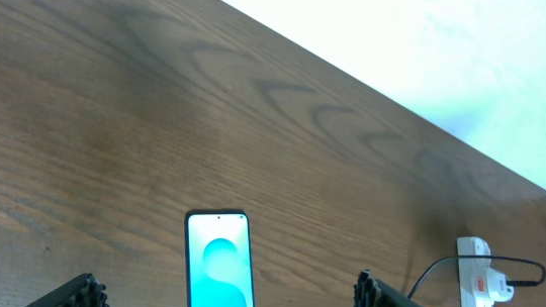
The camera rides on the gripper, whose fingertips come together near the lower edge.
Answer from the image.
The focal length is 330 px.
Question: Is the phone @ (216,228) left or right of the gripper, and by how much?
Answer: left 17 mm

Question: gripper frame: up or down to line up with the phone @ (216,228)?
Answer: down

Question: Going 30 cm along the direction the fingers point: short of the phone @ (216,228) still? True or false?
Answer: false

